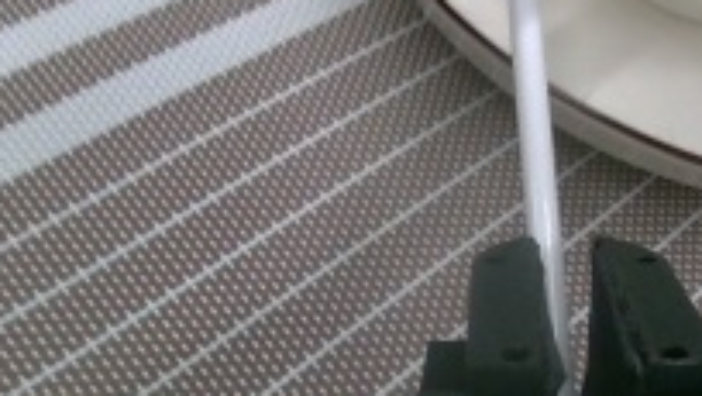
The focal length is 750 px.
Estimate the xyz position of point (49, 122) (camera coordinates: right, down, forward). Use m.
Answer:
(-0.057, -0.014, 0.161)

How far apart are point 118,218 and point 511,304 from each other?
0.089m

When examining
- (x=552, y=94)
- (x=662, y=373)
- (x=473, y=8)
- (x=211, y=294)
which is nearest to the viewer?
(x=662, y=373)

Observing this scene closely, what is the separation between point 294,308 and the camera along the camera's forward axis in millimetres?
141

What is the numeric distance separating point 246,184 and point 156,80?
31mm

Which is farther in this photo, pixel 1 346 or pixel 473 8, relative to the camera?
pixel 473 8

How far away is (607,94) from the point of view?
0.524ft

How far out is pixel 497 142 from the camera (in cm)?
16.2

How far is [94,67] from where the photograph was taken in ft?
0.553

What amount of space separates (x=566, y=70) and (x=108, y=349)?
0.108 m

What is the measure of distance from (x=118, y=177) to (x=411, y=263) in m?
0.058

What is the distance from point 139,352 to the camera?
13.6cm

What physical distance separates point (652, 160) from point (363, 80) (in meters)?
0.068

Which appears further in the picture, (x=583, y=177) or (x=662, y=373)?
(x=583, y=177)

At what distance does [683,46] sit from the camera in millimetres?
169

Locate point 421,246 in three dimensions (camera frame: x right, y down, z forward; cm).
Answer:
(1.4, 1.0, 14.8)

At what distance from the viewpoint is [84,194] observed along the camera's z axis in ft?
0.501

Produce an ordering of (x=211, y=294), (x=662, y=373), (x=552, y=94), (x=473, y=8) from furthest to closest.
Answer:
(x=473, y=8)
(x=211, y=294)
(x=552, y=94)
(x=662, y=373)

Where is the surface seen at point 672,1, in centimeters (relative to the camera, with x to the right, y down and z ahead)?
(7.4, -4.6, 16.6)

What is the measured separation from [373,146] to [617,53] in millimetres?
61

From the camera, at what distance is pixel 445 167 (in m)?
0.158

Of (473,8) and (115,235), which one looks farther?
(473,8)

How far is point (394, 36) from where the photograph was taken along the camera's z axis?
0.580 ft
